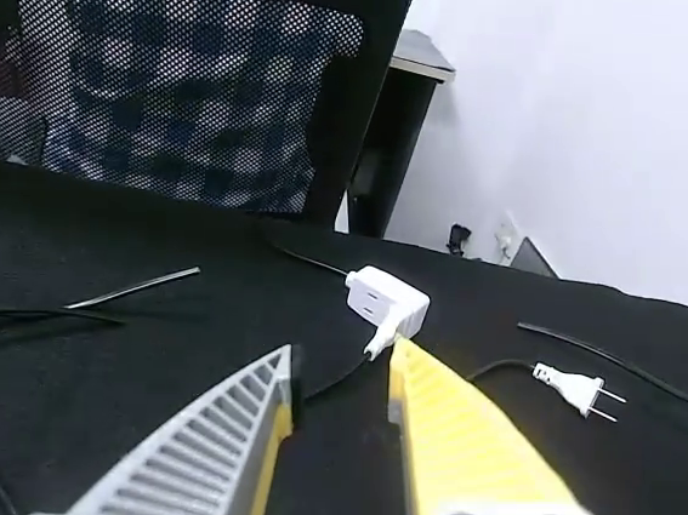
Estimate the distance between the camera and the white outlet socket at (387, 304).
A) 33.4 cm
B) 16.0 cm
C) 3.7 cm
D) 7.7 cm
A
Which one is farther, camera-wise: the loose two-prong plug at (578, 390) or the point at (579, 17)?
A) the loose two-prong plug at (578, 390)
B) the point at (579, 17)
B
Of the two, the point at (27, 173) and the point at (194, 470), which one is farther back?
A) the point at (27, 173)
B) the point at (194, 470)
A
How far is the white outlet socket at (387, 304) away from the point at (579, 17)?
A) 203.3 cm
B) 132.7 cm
B
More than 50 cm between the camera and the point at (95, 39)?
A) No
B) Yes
A
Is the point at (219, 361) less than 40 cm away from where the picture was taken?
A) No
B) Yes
B
